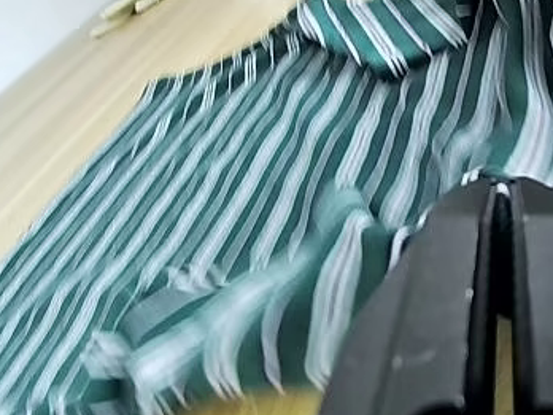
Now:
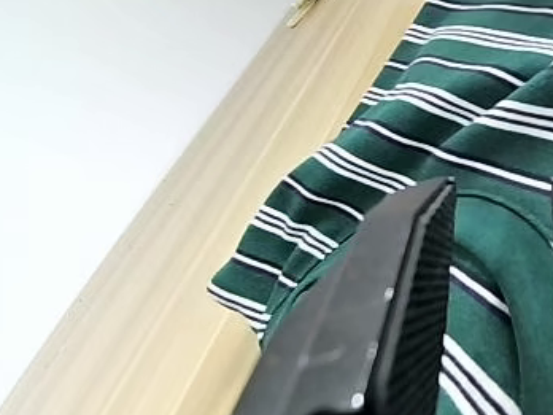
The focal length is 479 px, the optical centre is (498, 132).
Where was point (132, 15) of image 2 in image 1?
out of view
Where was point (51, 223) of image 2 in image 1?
out of view
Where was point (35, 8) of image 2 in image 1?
out of view
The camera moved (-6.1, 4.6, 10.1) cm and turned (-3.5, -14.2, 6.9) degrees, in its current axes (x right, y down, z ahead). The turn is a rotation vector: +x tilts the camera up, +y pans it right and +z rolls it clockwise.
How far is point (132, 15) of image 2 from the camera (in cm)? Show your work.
Match in image 1: out of view, so can't triangulate
Depth by eye: about 65.6 cm
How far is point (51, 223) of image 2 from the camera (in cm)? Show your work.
Match in image 1: out of view, so can't triangulate
Depth by eye: about 53.5 cm
